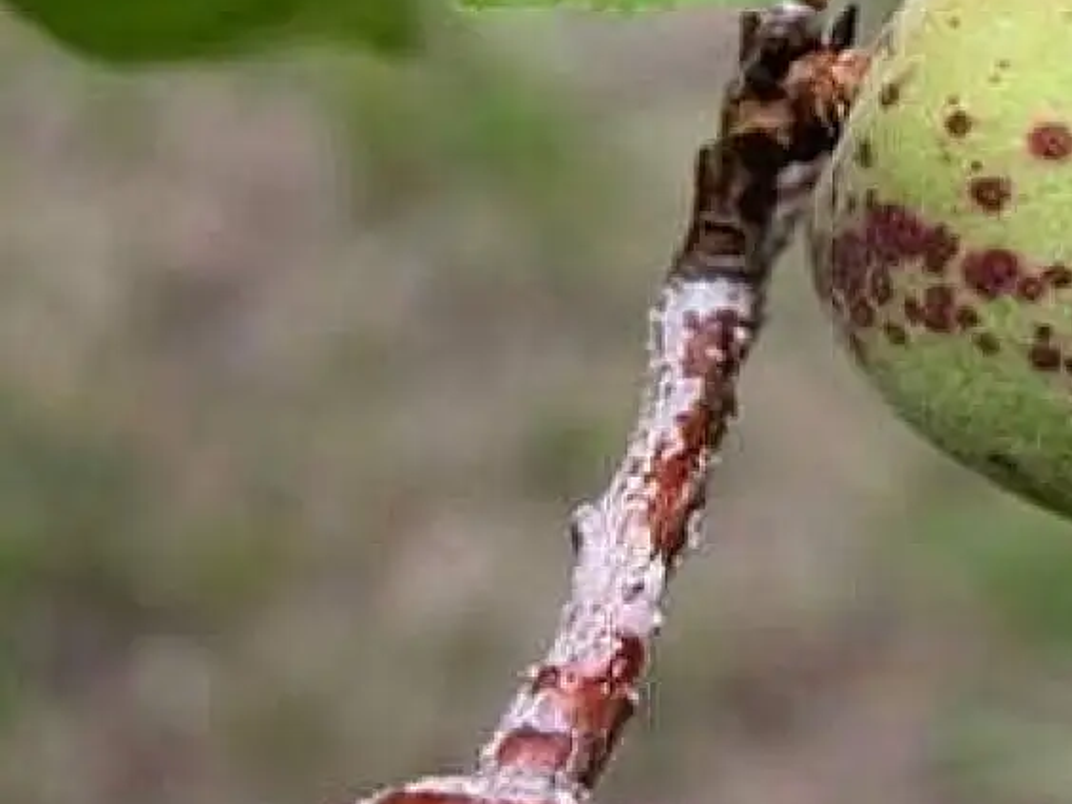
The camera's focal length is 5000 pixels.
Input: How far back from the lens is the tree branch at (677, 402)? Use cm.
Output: About 23.6 cm
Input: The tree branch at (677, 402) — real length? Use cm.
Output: About 4.0 cm
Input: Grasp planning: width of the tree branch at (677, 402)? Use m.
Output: About 0.004 m
